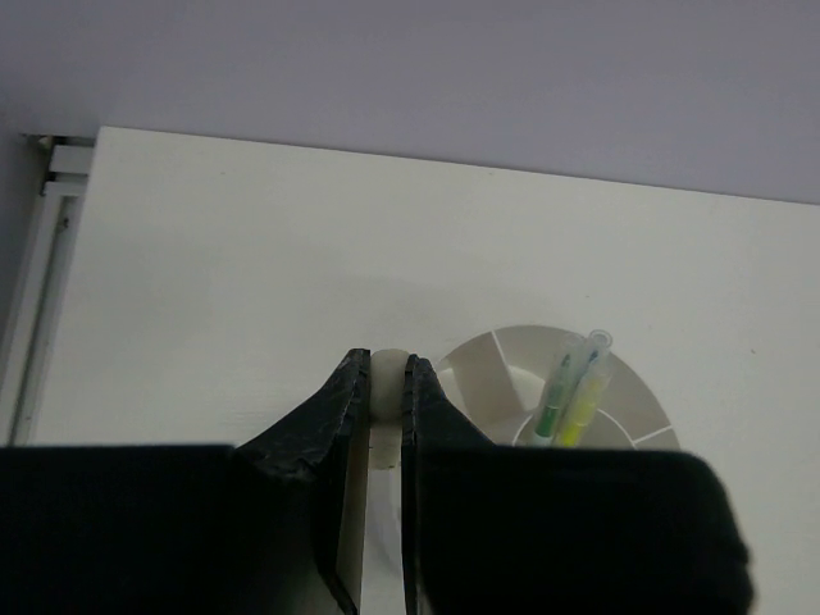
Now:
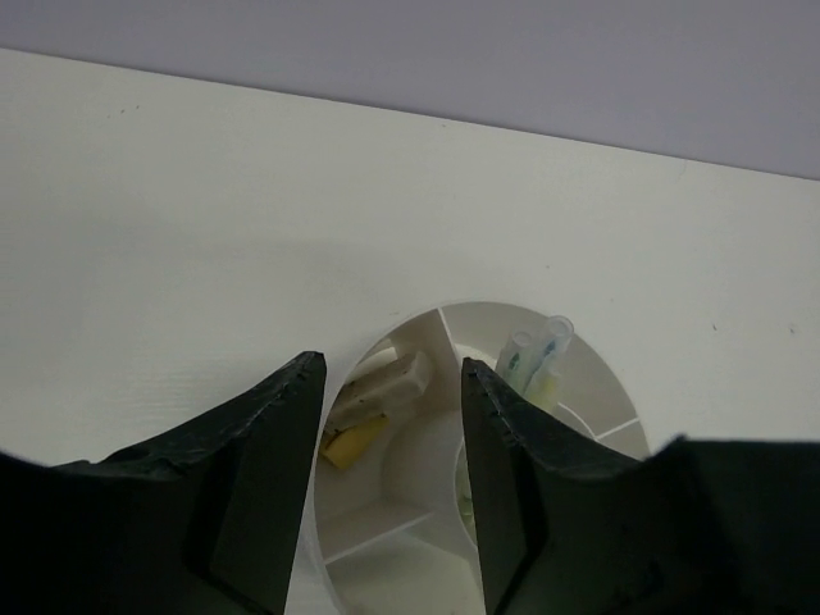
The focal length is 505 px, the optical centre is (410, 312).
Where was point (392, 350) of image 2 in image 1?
[450, 370]
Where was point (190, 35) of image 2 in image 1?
[277, 110]
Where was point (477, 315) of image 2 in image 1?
[525, 337]
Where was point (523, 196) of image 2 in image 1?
[563, 233]
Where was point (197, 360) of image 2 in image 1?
[283, 380]
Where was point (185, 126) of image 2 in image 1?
[270, 183]
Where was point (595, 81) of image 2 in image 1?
[625, 129]
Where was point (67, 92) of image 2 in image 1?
[178, 161]
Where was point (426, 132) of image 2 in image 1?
[474, 179]
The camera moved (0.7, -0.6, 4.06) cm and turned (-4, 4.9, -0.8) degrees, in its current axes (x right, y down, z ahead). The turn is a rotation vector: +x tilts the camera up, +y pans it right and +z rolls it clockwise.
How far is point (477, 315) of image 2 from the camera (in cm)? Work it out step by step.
Same point in image 1: (525, 337)
Lens distortion: small
With the camera's turn undone = (525, 337) rotated by (4, -4.9, 0.8) degrees = (480, 303)
Disparity in y = 303 - 315 = -12 px
Pixels from centre = 303 - 312 = -9 px
Depth = (focal length · move down - pixels from centre · move ahead) / disparity = (505 · (-0.6) - (-9) · 4.06) / (-12) = (-303 - (-36.54)) / (-12) = -266.46 / (-12) = 22.2 cm
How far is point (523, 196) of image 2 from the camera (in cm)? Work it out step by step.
Same point in image 1: (563, 233)
Lens distortion: small
With the camera's turn undone = (563, 233) rotated by (4, -4.9, 0.8) degrees = (520, 200)
Disparity in y = 200 - 196 = 4 px, too small to triangulate
Depth ≈ 35.7 cm
